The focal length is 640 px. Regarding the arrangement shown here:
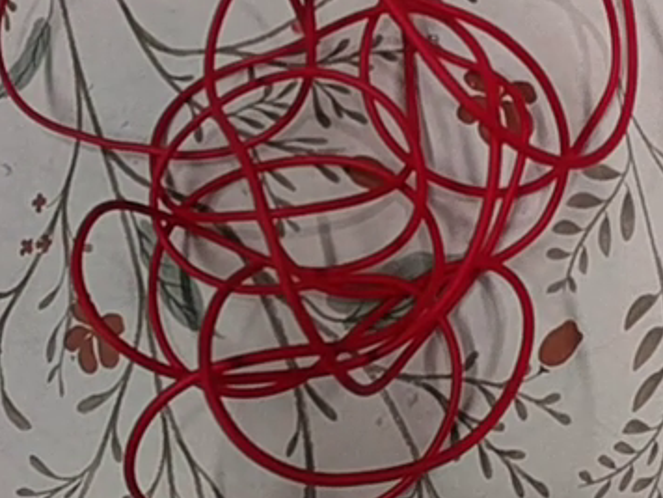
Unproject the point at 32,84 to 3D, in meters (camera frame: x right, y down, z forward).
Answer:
(-0.073, -0.040, 0.140)

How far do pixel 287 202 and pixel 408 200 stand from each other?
0.94 inches

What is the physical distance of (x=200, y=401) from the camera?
0.398ft

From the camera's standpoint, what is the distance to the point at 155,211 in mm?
119

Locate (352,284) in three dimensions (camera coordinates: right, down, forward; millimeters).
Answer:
(4, 6, 115)

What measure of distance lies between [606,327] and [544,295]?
14 millimetres

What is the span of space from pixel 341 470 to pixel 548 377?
4.2cm

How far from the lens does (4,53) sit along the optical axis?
0.471ft

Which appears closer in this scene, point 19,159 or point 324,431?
point 324,431

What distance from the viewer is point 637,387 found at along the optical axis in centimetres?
10.9

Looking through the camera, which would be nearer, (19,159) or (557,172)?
(557,172)

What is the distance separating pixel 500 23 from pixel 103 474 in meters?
0.126

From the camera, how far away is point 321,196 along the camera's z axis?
0.124 m

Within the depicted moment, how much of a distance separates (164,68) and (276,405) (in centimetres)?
7.7

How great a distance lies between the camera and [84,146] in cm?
13.5

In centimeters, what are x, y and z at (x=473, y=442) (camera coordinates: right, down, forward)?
(2.5, 3.4, 10.7)

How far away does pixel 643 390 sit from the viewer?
0.357ft

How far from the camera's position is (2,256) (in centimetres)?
13.4

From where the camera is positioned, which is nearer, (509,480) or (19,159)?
(509,480)

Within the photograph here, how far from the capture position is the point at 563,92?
120mm

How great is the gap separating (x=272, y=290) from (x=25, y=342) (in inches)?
2.33
